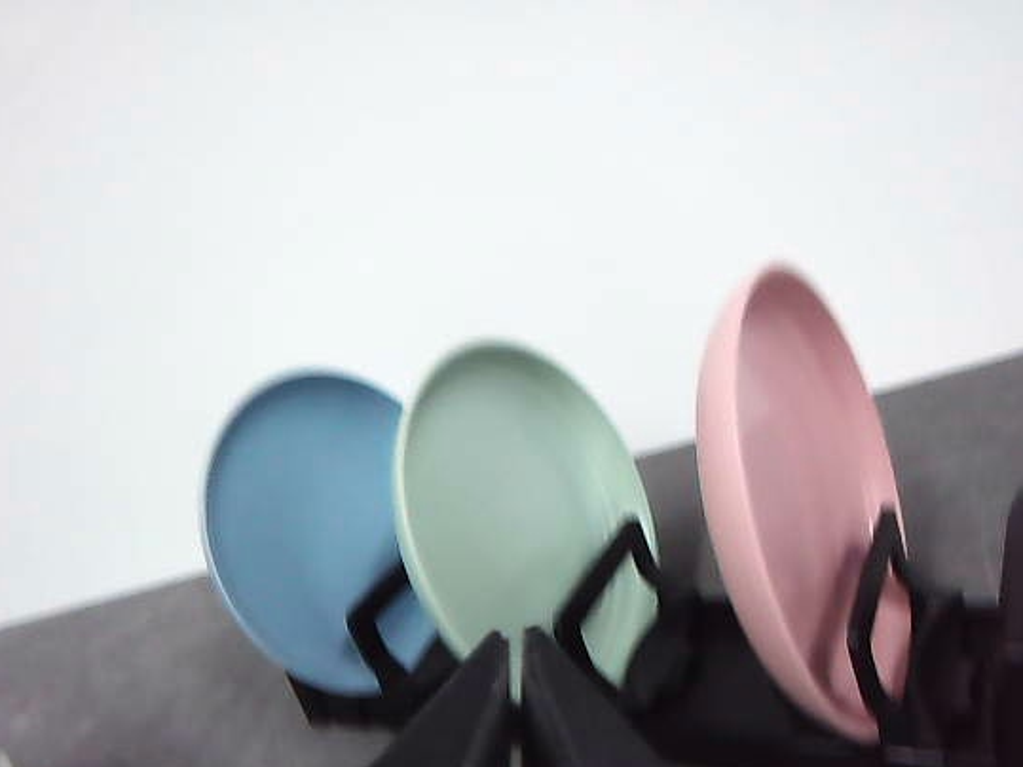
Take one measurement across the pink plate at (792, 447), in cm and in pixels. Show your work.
Physical span: about 18.4 cm
Opposite edges: (747, 283), (861, 742)
Span in pixels = sqrt((861 - 747)^2 + (742 - 283)^2) = 473 px
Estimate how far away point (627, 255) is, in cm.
71.0
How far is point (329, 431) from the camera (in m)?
0.562
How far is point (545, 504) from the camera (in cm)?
49.6
